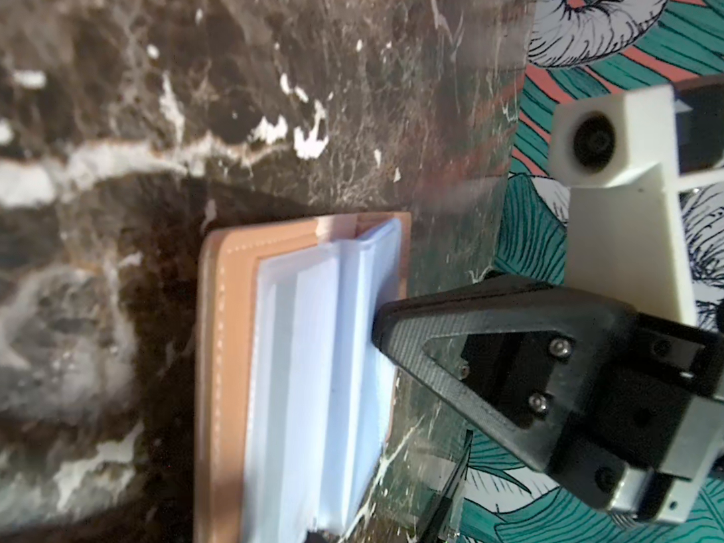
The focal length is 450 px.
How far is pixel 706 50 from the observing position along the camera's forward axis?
2.205 ft

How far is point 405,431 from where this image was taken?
30.1cm

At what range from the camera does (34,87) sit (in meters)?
0.052

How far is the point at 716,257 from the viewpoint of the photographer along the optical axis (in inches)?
25.92

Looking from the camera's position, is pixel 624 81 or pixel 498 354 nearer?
pixel 498 354

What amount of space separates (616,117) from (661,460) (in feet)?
0.363

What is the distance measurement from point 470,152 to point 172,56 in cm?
31.6

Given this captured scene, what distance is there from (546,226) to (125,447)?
27.83 inches

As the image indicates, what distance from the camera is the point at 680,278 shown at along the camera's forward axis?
0.195 metres

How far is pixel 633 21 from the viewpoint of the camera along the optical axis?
695 mm

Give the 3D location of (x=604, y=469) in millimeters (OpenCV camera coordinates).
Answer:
(80, 65, 179)

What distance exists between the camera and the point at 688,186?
0.650ft

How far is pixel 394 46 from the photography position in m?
0.184

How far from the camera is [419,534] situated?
0.407 meters

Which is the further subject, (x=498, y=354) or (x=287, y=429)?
(x=498, y=354)

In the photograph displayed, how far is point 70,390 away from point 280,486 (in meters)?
0.061

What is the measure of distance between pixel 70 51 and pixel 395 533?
335 mm

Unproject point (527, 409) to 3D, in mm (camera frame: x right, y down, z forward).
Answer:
(60, 50, 191)

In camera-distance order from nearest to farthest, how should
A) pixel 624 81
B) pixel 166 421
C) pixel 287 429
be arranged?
pixel 166 421 → pixel 287 429 → pixel 624 81

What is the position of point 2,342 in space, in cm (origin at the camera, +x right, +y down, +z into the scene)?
(-4.9, 0.9, 5.0)

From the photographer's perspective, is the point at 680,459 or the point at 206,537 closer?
the point at 206,537

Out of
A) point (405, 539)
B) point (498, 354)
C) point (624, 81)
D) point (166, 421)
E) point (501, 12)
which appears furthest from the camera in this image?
point (624, 81)

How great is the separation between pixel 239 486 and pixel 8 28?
0.080m
